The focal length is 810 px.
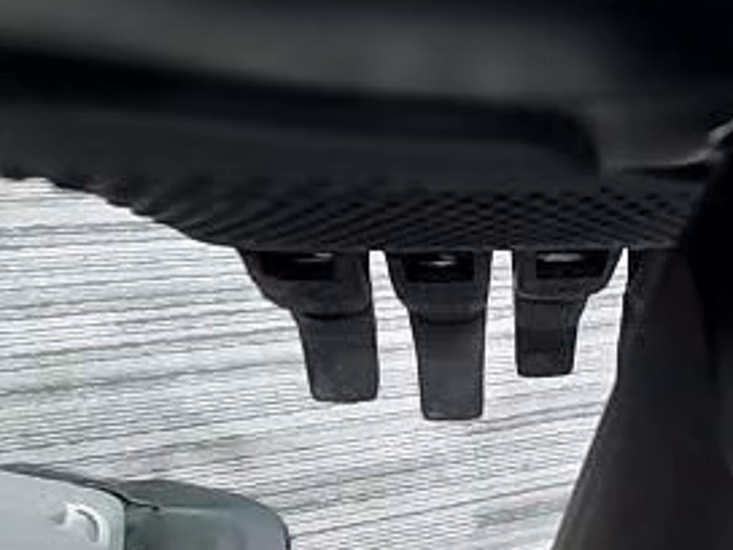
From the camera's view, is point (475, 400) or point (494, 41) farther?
point (475, 400)

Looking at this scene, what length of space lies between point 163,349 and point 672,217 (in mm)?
518

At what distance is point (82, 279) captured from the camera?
1.875 ft

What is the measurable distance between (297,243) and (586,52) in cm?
4.9

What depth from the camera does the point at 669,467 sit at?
0.063m

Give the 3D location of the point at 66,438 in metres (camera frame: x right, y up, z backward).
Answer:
(-0.182, -0.104, -0.560)

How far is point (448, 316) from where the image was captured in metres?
0.147

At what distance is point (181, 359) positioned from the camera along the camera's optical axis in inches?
22.34

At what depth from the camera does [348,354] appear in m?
0.161

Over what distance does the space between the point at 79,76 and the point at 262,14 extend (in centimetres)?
1.5

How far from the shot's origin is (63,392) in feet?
1.838

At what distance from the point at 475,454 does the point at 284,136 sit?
1.795ft

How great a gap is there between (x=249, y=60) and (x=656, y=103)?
0.029m

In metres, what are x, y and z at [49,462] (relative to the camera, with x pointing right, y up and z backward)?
(-0.191, -0.119, -0.560)

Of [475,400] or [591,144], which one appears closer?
[591,144]

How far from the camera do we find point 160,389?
0.563 metres

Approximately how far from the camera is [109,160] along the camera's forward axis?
0.073 metres

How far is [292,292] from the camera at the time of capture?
0.136 metres

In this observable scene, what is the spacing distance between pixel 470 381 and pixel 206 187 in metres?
0.107

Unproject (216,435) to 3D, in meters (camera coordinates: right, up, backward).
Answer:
(-0.094, -0.106, -0.563)

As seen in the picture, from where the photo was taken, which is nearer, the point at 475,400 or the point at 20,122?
the point at 20,122
